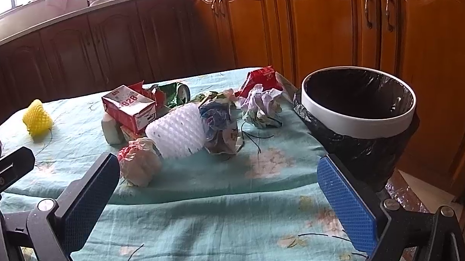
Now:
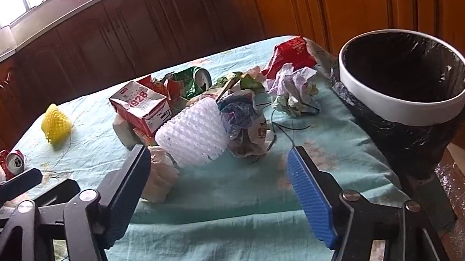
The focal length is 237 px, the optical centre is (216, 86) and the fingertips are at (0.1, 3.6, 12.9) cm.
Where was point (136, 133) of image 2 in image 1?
[122, 131]
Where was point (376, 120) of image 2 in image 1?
[328, 134]
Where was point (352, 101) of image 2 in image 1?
[309, 119]
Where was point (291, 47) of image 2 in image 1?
[262, 74]
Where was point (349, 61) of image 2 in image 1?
[310, 88]
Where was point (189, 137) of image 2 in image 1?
[171, 134]
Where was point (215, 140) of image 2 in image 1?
[193, 139]
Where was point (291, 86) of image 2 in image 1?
[260, 102]
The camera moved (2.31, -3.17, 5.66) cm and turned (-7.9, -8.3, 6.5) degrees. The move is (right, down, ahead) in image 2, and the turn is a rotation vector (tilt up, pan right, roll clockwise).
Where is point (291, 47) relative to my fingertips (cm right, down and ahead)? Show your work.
Same point in image 1: (262, 74)
Lens distortion: too large to triangulate
Depth by eye ≈ 32.6 cm
Right of the camera ≈ 10.8 cm
Down from the camera ≈ -5.7 cm
From the fingertips = (right, down, depth) - fingertips = (10.8, -5.7, 32.6) - (0.1, 3.6, 12.9) = (10.7, -9.3, 19.7) cm
Between the fingers? no
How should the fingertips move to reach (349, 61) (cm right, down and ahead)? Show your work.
Same point in image 1: (310, 88)
Lens distortion: too large to triangulate
Depth by eye ≈ 30.3 cm
Right of the camera ≈ 19.2 cm
Down from the camera ≈ -3.6 cm
From the fingertips = (right, down, depth) - fingertips = (19.2, -3.6, 30.3) - (0.1, 3.6, 12.9) = (19.1, -7.2, 17.4) cm
Between the fingers? no
